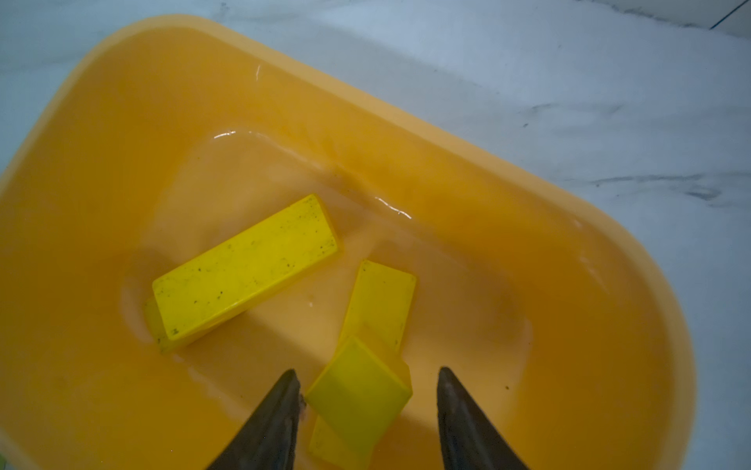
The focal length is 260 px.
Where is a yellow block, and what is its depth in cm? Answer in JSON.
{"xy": [212, 288], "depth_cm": 12.6}
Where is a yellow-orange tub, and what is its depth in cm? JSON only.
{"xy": [189, 131], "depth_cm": 15.4}
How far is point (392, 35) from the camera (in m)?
0.17
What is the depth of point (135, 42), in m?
0.11
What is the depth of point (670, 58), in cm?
15.4
